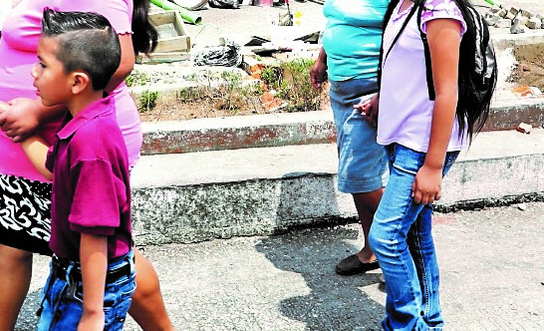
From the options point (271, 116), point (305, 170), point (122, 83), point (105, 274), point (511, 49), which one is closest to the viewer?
point (105, 274)

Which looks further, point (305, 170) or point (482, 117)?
point (305, 170)

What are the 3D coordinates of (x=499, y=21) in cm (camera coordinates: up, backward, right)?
(187, -1165, 296)

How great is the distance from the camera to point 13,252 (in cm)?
300

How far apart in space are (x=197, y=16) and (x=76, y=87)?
10.2 metres

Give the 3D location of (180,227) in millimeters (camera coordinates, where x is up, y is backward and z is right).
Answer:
(-300, -4454, -440)

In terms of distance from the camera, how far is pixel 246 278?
4.11 m

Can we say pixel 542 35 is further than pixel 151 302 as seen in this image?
Yes

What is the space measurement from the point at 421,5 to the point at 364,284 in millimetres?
1500

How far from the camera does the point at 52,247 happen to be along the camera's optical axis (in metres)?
2.52

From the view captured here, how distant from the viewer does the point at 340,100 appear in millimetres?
3880

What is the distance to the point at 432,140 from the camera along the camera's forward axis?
3.03 meters

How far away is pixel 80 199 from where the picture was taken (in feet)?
7.73

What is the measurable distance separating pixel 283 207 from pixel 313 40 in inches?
215

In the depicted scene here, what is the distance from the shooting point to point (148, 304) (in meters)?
3.06

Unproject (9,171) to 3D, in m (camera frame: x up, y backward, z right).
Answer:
(-0.02, -2.85, -0.81)

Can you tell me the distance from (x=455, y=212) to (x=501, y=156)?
42cm

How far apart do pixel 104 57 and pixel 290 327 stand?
160cm

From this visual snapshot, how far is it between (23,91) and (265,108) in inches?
141

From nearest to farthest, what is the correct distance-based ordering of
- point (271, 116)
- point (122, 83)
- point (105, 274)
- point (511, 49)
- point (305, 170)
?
1. point (105, 274)
2. point (122, 83)
3. point (305, 170)
4. point (271, 116)
5. point (511, 49)

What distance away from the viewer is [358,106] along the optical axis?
3.65 meters

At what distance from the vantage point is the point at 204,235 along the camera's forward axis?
4.51 m

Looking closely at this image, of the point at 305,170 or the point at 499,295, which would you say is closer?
the point at 499,295
